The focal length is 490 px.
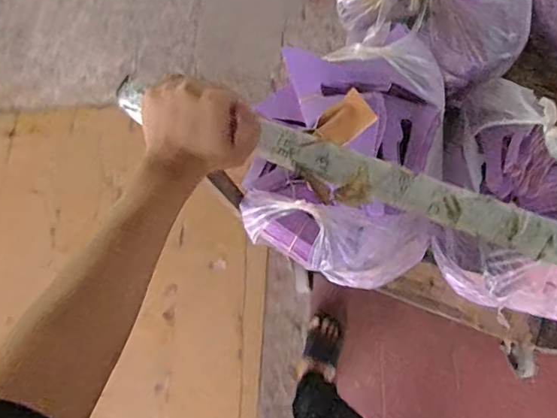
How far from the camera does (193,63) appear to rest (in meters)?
1.797

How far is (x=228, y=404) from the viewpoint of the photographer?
1.487 meters

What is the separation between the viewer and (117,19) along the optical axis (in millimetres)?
1874

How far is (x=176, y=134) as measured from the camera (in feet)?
1.530

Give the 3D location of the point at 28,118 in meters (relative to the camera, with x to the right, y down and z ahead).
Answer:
(-0.873, -0.331, 1.866)

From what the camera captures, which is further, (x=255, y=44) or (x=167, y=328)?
(x=255, y=44)

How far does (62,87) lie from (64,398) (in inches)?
66.63

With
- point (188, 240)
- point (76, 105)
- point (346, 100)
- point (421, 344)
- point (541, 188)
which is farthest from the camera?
point (76, 105)

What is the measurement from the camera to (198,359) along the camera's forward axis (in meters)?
1.540

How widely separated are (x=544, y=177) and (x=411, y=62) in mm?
358

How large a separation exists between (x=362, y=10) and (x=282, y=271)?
0.810 metres

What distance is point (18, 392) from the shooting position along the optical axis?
1.269ft

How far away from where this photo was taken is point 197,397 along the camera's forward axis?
4.976ft

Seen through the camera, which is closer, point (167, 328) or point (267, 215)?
point (267, 215)

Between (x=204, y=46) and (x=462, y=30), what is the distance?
1072 millimetres

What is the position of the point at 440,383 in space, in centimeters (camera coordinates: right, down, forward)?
(47.7, 50.4, 142.9)

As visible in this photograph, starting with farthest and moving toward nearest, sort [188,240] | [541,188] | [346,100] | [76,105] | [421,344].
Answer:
[76,105], [188,240], [421,344], [541,188], [346,100]

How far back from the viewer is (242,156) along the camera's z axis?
19.08 inches

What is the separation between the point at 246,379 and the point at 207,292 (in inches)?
10.78

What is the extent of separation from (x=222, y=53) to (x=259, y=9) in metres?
0.215

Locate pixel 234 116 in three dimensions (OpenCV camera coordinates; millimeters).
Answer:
(-39, -87, 463)

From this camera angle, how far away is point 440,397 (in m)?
1.423
